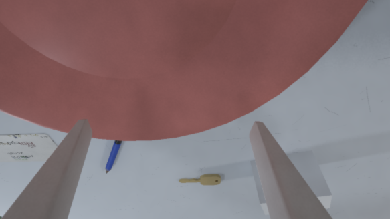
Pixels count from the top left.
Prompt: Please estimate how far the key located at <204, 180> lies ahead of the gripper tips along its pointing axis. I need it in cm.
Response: 6.7 cm

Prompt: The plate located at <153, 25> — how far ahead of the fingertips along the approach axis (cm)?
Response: 6.4 cm

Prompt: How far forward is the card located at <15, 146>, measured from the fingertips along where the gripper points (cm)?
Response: 7.2 cm

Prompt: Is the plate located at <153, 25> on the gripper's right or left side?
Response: Left

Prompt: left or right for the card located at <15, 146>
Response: Left

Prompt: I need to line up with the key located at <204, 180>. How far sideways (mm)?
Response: 38 mm to the right

